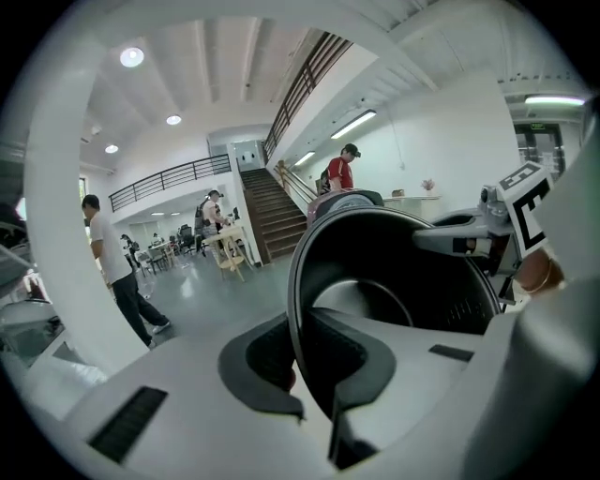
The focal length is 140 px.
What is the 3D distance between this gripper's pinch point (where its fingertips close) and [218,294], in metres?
2.15

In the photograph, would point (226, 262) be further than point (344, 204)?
Yes

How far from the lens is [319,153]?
4.00 meters

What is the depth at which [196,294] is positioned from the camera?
5.933 ft

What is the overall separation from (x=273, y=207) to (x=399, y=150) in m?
3.09

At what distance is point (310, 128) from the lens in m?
2.47

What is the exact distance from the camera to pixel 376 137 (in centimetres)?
231.6

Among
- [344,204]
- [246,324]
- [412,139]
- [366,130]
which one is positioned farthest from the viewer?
[366,130]

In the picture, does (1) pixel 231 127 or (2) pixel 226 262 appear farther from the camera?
(1) pixel 231 127

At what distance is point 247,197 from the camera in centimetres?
215.9

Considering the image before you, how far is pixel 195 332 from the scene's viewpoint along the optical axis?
3.718 feet

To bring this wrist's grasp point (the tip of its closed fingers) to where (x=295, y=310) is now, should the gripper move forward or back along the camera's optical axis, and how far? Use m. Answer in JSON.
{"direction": "back", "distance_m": 0.019}

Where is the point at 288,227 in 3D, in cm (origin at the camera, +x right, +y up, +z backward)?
(-27.6, 26.0, -313.5)

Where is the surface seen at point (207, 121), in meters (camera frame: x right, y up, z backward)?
(-3.504, 4.444, -3.827)

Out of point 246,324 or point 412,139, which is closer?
point 246,324

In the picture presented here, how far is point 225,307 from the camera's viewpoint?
1.51 meters

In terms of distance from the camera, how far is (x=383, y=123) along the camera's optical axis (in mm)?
2038

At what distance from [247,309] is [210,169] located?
539.1 centimetres

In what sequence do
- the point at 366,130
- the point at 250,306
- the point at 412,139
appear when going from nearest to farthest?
the point at 250,306, the point at 412,139, the point at 366,130

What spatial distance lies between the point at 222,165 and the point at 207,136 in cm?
135.9

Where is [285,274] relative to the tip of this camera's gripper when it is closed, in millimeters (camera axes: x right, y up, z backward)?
(-229, -462, -1908)

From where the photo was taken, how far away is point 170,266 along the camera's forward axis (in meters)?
3.17

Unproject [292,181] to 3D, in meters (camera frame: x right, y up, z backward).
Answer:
(-0.212, 1.599, -3.755)

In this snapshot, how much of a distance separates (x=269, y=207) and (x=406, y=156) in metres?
3.23

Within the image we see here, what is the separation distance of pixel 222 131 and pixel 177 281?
213.78 inches

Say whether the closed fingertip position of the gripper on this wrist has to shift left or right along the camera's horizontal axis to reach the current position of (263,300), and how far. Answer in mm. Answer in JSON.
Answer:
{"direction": "left", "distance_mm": 438}

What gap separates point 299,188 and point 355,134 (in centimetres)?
190.2
